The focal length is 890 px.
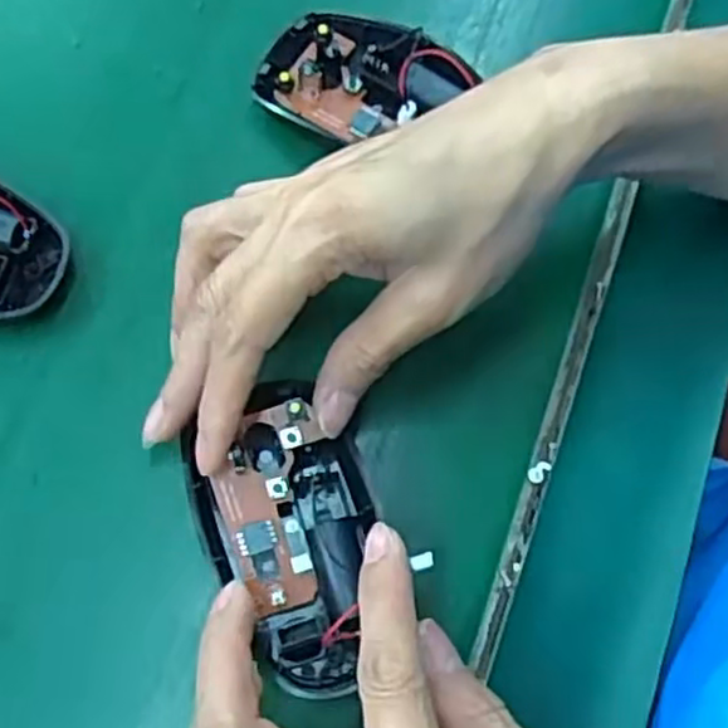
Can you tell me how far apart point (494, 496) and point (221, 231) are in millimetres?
138

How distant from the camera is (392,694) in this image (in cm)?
22.1

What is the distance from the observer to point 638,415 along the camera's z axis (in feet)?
1.05

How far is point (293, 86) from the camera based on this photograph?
1.192 feet

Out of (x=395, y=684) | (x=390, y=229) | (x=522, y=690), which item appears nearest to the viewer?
(x=395, y=684)

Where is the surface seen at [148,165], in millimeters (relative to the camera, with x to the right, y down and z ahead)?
(-89, -82, 369)

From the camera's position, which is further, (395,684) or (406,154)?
(406,154)

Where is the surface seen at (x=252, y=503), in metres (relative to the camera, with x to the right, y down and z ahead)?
(-0.037, 0.047, 0.293)

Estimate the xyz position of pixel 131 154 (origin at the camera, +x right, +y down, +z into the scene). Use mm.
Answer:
(-97, -87, 370)

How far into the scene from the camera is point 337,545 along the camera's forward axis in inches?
11.49

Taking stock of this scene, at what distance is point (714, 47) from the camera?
0.927ft

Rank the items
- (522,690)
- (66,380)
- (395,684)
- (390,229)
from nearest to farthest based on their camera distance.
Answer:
(395,684)
(390,229)
(522,690)
(66,380)

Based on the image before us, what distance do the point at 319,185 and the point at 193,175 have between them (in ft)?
0.40

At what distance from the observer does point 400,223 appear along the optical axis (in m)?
0.26

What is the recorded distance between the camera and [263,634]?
28.3 cm

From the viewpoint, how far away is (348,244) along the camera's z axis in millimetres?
262

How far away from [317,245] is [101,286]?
121 mm

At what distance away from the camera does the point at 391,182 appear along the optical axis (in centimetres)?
26.2

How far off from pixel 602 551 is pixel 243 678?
0.442 feet

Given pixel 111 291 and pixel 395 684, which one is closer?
pixel 395 684

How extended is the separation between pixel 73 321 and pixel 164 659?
0.432 feet

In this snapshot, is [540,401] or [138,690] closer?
[138,690]

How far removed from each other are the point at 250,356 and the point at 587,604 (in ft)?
0.46
